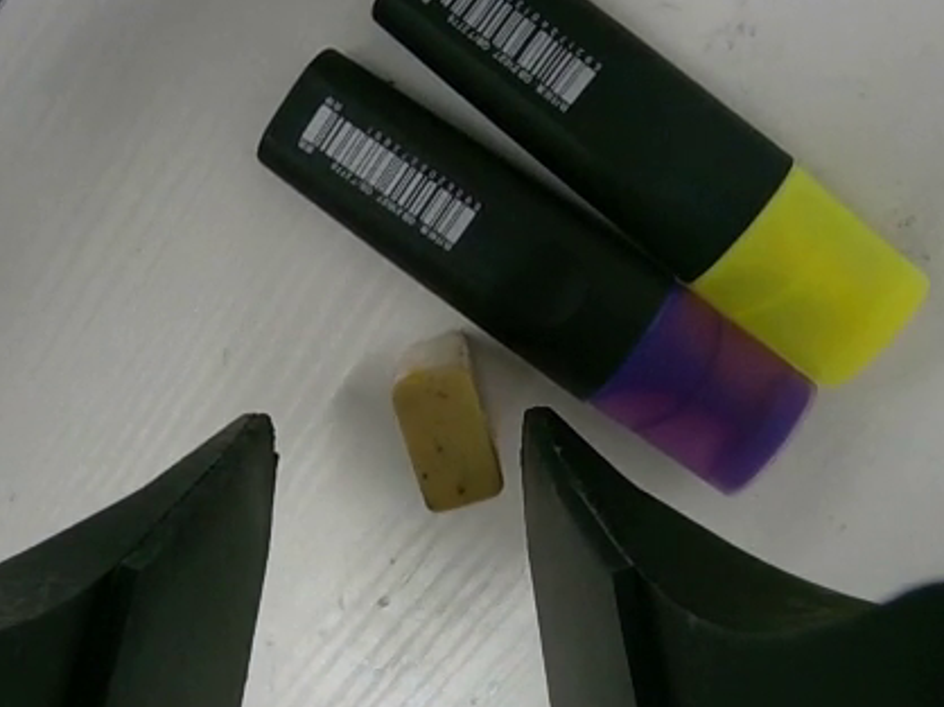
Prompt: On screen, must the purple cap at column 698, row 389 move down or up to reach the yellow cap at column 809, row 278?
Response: Up.

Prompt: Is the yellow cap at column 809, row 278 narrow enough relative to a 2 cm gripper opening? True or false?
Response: False.

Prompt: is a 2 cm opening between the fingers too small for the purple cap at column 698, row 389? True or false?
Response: True.

